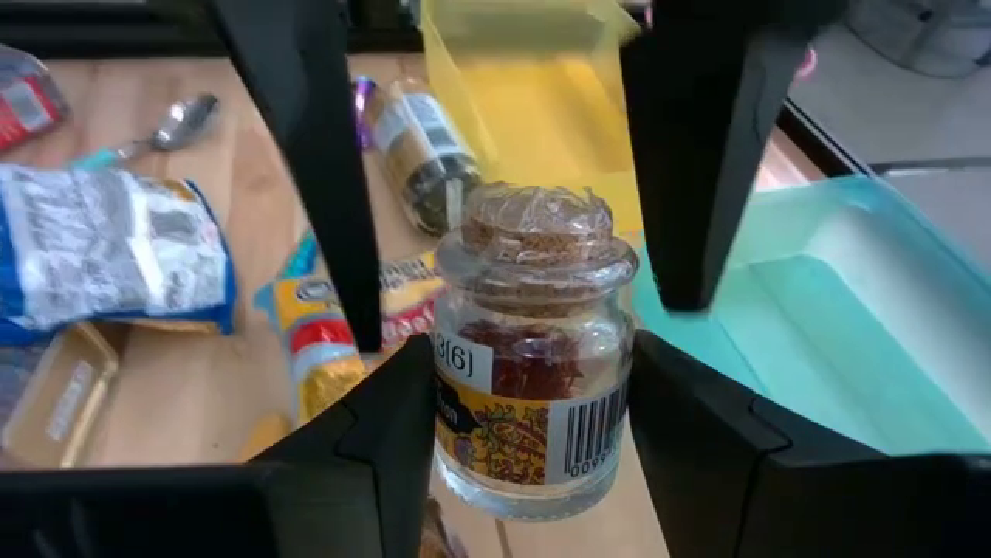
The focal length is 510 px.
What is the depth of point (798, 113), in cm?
47.0
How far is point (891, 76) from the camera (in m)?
2.622
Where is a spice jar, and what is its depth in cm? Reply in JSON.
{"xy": [534, 262], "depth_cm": 8.5}
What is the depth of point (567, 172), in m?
0.407
